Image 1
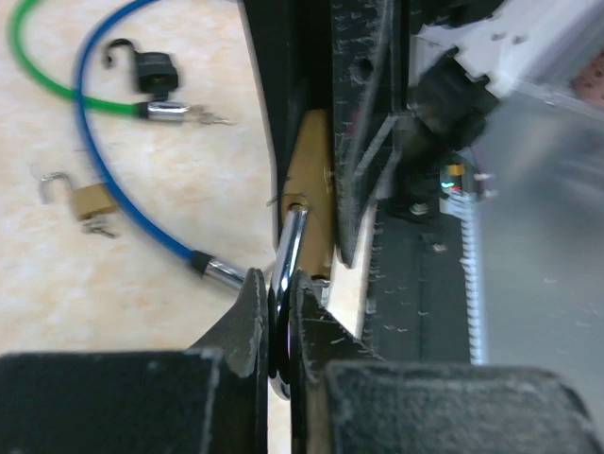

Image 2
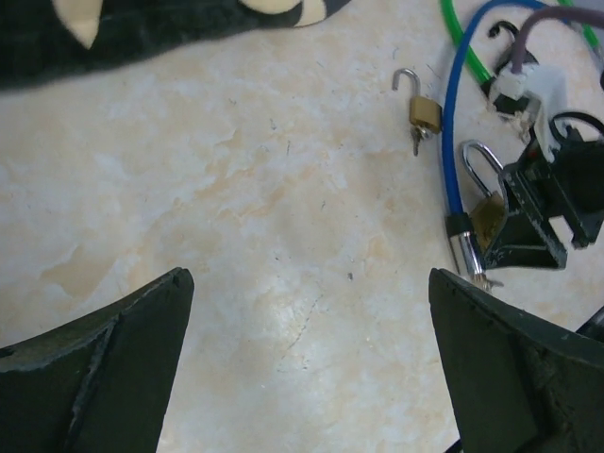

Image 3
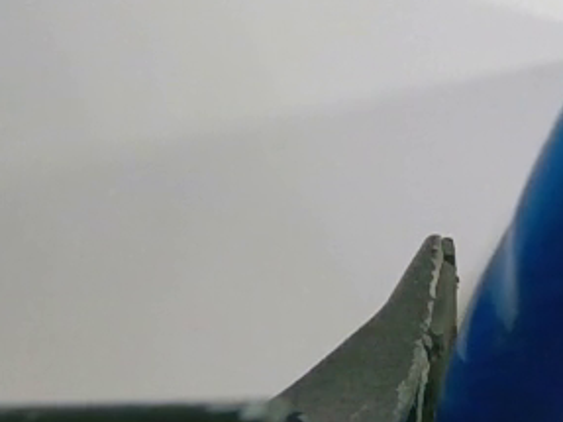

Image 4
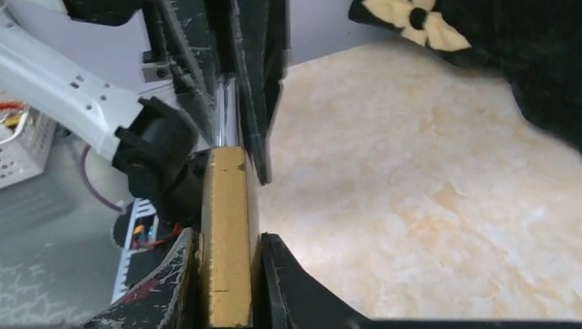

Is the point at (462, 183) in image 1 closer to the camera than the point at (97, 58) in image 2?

no

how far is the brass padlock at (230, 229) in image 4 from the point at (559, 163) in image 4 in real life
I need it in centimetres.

~45.6 cm

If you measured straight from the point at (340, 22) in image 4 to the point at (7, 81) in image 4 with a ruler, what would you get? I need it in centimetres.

~49.5 cm

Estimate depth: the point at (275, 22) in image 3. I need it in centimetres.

~82.7 cm

